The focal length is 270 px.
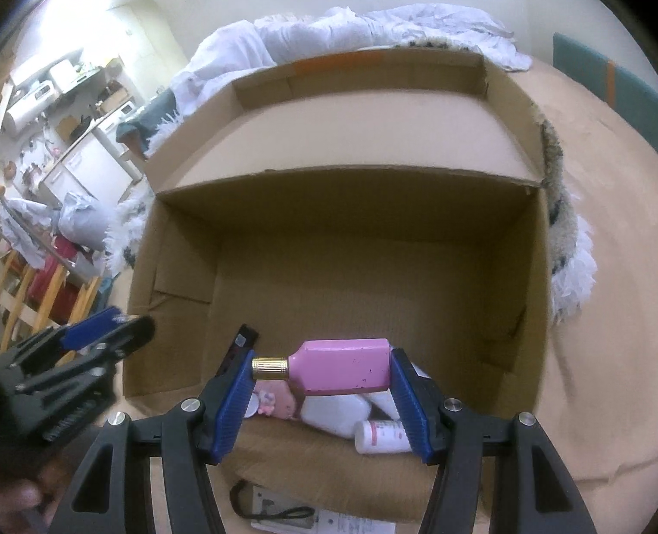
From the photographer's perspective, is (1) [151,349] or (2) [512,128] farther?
(1) [151,349]

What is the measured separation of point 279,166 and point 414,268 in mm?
134

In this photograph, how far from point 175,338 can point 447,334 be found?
247mm

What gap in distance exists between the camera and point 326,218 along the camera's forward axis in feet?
0.678

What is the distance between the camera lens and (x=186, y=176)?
0.189 meters

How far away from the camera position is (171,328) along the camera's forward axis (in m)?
0.217

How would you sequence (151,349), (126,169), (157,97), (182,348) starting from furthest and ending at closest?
(126,169) > (157,97) > (182,348) > (151,349)

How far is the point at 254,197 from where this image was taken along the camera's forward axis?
182 millimetres

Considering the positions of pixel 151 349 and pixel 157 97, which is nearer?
pixel 151 349

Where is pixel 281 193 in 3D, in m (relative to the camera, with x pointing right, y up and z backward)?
(-0.032, 0.050, -0.174)

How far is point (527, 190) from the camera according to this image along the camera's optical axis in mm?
106

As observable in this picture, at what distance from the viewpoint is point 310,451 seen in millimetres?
157

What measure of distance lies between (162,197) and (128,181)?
2804 millimetres

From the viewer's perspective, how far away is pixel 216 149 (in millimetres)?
207

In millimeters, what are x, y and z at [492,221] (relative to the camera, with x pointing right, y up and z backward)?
(109, 32, -151)

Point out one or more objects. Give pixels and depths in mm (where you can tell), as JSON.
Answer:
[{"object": "black cord", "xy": [279, 515]}, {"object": "white bottle", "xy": [381, 430], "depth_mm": 158}, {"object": "pink bottle", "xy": [342, 371], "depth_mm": 104}, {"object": "box", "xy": [368, 139], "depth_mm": 152}]

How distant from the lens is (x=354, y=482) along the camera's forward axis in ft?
0.401

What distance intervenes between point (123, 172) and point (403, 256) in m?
2.942
